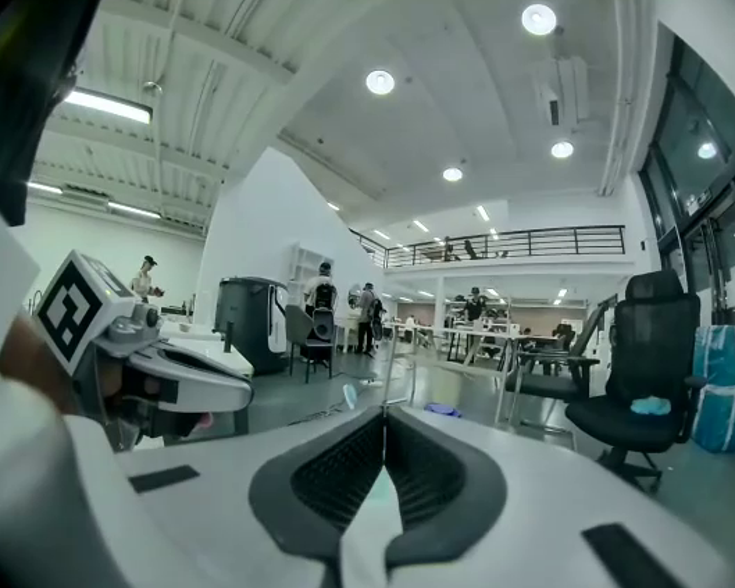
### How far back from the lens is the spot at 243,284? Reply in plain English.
It's 2.04 m away.

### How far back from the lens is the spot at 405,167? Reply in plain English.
It's 5.70 m away.

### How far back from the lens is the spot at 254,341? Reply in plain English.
It's 2.10 m away.

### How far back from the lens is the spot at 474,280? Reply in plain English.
It's 5.49 m away.

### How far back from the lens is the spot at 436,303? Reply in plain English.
It's 6.05 m away.

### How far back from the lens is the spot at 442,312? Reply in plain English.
It's 5.95 m away.

